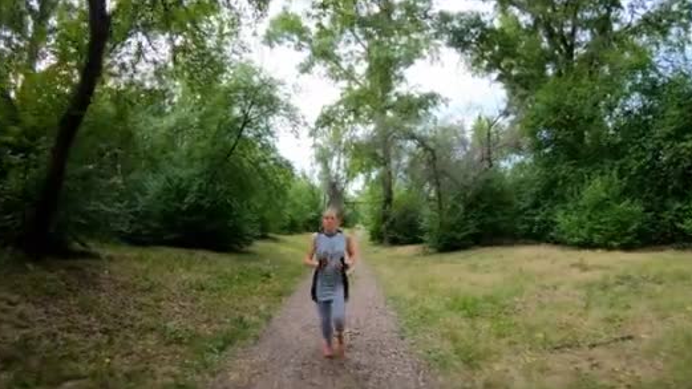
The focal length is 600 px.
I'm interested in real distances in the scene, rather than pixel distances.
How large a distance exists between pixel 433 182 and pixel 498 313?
17175mm

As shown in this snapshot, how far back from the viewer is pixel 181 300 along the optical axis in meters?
11.7

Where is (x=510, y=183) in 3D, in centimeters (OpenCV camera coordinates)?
(704, -45, 2550)

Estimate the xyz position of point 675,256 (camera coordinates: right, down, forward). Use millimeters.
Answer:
(8163, 1547, 14690)

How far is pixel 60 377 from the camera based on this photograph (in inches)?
242

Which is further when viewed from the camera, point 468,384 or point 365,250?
point 365,250

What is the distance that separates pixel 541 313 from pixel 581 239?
11063 mm

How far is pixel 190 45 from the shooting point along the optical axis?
40.4 ft

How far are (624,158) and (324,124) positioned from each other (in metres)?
18.7

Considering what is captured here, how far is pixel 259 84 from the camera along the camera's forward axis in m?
24.7

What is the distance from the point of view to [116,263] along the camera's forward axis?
15.0 m

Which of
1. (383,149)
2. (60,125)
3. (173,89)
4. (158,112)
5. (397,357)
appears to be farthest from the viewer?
(383,149)

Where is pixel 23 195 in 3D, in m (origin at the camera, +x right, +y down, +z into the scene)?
(-6.71, 0.02, 12.74)

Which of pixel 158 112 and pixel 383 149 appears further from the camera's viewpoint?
pixel 383 149

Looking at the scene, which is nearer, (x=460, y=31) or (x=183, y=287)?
(x=183, y=287)

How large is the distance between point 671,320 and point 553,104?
16220mm

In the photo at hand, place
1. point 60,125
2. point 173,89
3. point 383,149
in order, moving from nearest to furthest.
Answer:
point 60,125
point 173,89
point 383,149

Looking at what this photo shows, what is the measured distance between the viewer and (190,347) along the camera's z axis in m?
7.93

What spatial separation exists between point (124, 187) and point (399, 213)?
2113cm

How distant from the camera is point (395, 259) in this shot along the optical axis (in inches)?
1007

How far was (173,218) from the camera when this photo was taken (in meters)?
22.9

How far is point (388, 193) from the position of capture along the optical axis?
116ft

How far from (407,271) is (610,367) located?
12.7 metres
